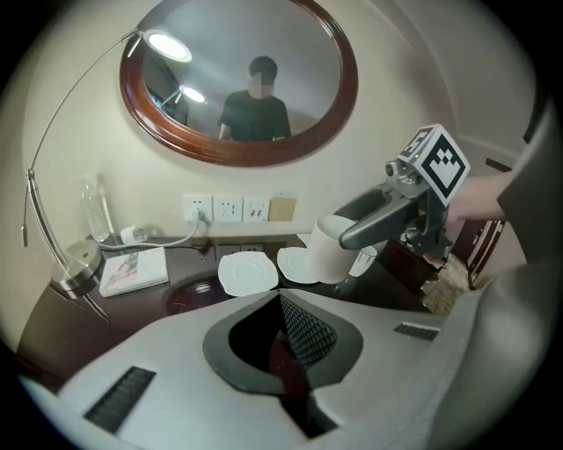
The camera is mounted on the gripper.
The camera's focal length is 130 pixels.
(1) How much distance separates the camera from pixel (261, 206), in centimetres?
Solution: The depth is 45.3cm.
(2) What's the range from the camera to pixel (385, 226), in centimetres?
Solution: About 12.7cm.
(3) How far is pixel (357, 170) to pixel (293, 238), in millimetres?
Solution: It comes to 428mm.
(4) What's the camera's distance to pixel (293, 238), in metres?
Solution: It's about 0.520m away.
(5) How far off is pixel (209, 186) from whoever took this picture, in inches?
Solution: It's 14.6in away.
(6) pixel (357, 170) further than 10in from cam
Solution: Yes.
